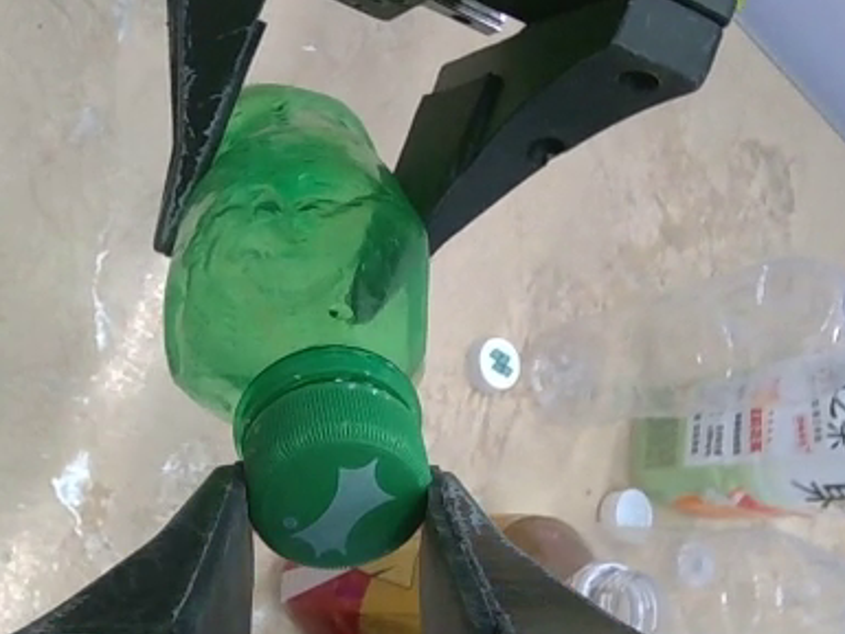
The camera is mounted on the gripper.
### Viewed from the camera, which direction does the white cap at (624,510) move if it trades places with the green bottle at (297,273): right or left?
left

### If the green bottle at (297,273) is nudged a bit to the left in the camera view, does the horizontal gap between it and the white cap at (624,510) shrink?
no

